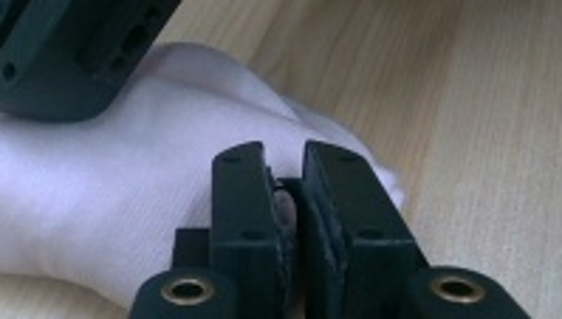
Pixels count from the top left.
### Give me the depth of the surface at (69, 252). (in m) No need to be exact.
0.10

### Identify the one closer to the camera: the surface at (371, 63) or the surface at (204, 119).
surface at (204, 119)

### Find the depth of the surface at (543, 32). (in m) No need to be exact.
0.17

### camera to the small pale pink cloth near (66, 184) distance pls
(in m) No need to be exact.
0.10

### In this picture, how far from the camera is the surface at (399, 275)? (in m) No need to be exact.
0.07

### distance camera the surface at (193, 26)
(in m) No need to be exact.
0.16

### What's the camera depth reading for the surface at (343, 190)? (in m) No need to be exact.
0.09

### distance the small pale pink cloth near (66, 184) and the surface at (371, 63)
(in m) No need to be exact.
0.09

